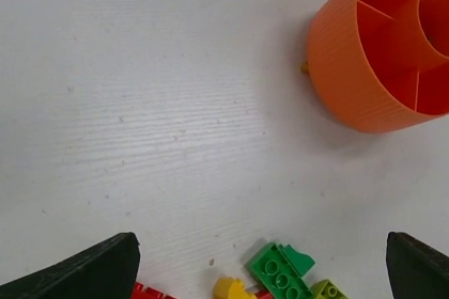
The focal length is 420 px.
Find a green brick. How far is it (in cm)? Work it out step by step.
Location: (268, 267)
Endpoints: (269, 291), (307, 257)
Size in pixels = sqrt((307 - 269)^2 + (291 - 257)^2) = 51 px
Actual size ≈ 4.5 cm
Distance from the camera = focal length * actual size / size in pixels = 420 * 4.5 / 51 = 37.1 cm
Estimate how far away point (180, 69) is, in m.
0.35
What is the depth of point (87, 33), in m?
0.32
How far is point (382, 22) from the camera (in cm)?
35.0
